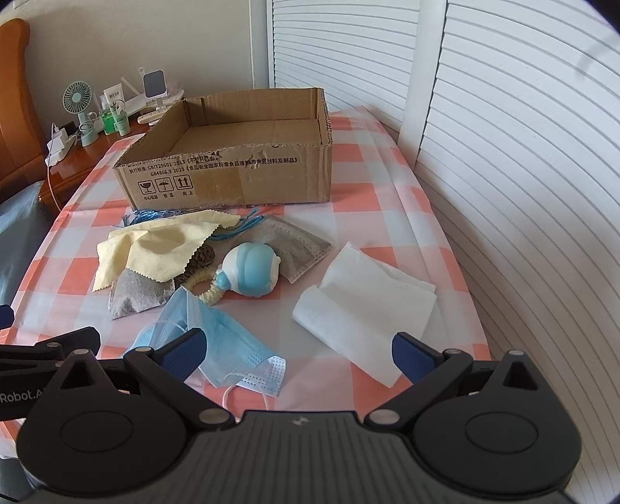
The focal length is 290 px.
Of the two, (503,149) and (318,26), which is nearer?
(503,149)

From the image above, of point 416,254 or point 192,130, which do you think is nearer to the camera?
point 416,254

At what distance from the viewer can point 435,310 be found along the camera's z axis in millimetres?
236

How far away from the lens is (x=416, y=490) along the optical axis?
3.5cm

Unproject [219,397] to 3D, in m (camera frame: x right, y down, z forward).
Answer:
(-0.060, 0.098, 0.194)

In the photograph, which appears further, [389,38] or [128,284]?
[389,38]

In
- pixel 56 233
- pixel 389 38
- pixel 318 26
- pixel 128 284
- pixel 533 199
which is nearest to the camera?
pixel 128 284

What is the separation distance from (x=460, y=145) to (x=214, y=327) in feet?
1.266

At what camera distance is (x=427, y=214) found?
0.318 m

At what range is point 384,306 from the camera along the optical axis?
0.229 metres

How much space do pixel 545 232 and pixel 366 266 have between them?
243mm

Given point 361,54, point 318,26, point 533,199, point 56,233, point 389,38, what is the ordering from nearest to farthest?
point 533,199 < point 56,233 < point 389,38 < point 361,54 < point 318,26

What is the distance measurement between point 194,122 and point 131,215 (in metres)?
0.242

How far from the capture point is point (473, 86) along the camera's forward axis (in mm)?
268

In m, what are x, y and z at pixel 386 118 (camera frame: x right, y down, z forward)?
(0.174, -0.295, 0.505)

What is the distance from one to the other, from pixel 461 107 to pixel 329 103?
45.3 centimetres

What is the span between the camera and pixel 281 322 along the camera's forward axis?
0.239 metres

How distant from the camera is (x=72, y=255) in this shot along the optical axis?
29.5 centimetres

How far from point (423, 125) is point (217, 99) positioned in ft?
1.155

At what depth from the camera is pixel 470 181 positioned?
0.348 m

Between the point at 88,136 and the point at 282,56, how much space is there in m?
0.681

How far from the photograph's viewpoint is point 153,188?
300 mm

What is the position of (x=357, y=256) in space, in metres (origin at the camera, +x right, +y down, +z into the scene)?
(0.053, -0.009, 0.260)
